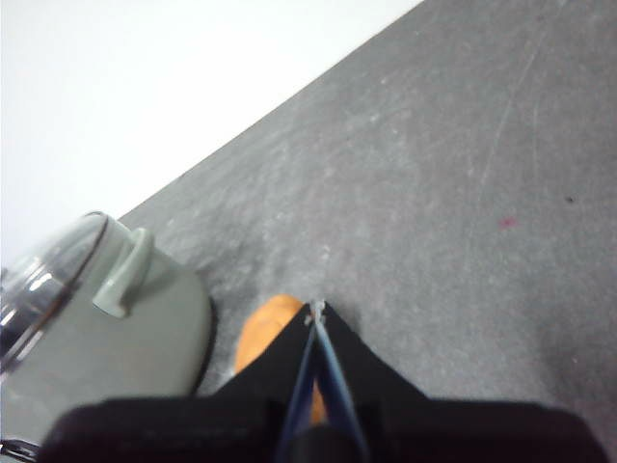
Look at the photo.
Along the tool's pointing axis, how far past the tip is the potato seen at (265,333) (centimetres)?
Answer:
10
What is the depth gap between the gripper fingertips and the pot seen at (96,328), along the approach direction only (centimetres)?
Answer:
15
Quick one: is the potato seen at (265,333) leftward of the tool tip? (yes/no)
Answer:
yes
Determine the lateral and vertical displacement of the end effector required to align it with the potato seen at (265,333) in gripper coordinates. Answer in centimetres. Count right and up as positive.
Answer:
-3, -7
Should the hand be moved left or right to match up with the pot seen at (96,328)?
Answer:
left
